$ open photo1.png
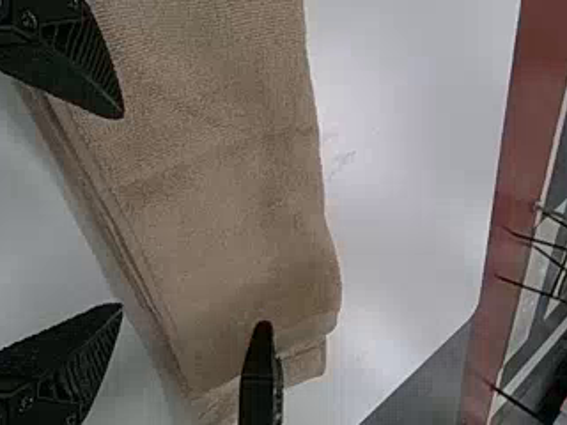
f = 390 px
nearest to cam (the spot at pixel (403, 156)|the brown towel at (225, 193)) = the brown towel at (225, 193)
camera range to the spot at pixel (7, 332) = 23.8 cm
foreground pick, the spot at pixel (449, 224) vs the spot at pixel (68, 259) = the spot at pixel (68, 259)
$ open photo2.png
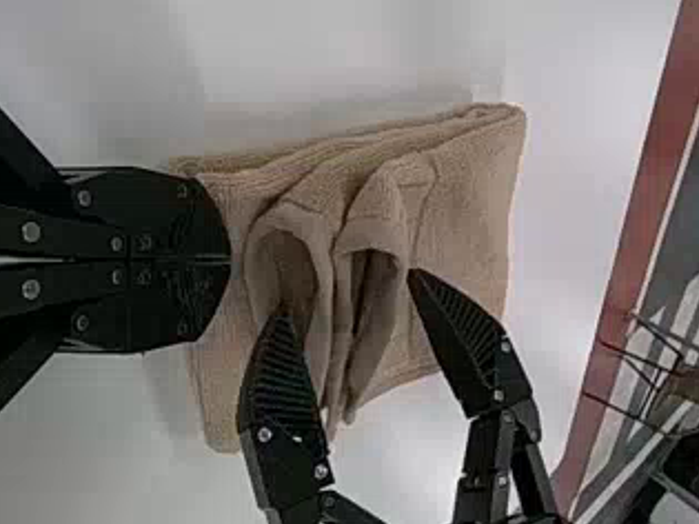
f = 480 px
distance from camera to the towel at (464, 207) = 27.3 cm
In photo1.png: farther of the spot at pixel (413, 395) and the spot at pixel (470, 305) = the spot at pixel (413, 395)
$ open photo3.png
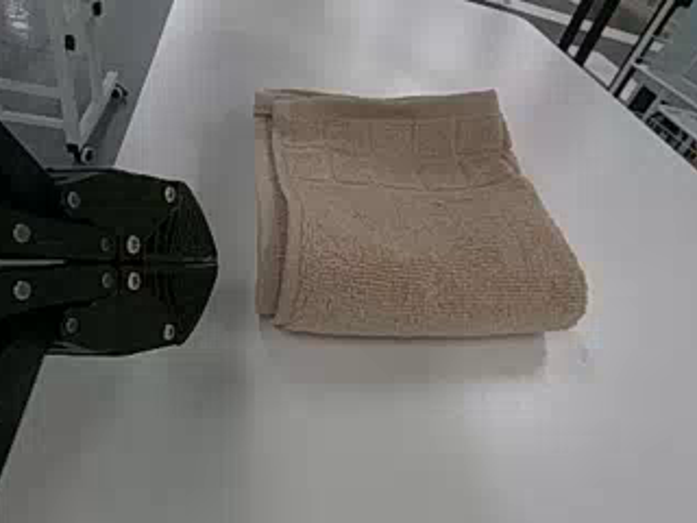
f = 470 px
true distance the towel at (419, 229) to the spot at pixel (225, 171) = 13.2 cm
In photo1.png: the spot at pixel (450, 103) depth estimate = 43.7 cm
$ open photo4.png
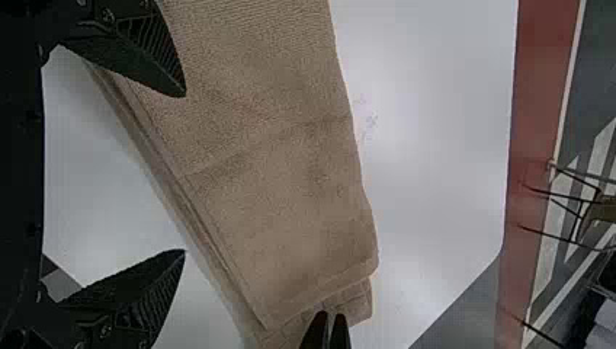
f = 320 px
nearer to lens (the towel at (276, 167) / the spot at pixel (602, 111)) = the towel at (276, 167)
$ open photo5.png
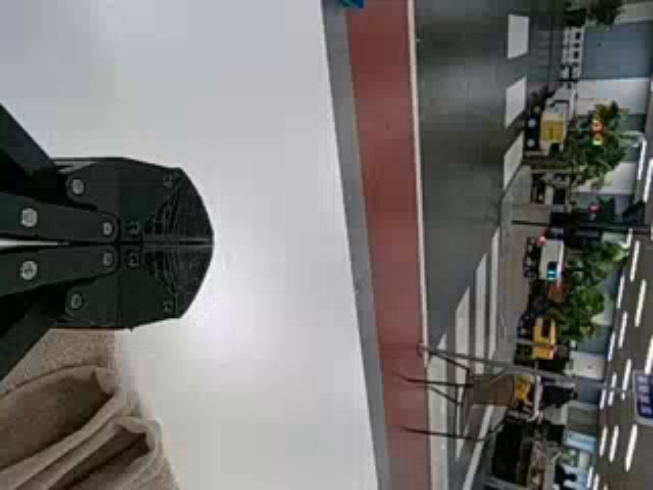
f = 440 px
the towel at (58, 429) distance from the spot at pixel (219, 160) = 22.1 cm
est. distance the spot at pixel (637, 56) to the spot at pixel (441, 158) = 822.1 cm
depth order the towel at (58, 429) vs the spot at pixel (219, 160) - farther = the spot at pixel (219, 160)
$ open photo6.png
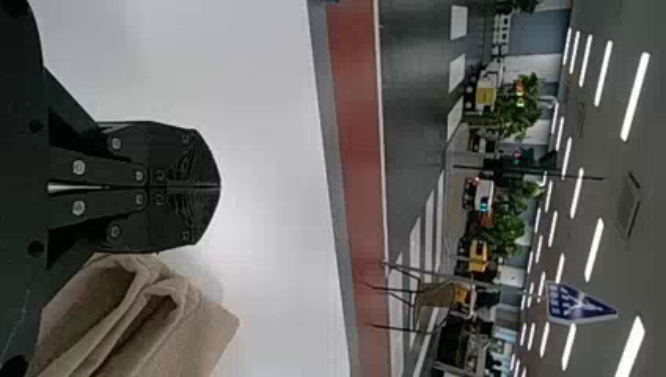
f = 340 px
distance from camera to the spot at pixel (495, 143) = 855.8 cm
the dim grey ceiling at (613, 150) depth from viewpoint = 557.0 cm
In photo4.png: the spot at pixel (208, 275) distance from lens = 29.9 cm
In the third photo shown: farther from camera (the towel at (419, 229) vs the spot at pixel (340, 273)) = the towel at (419, 229)
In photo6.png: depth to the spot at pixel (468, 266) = 921.1 cm
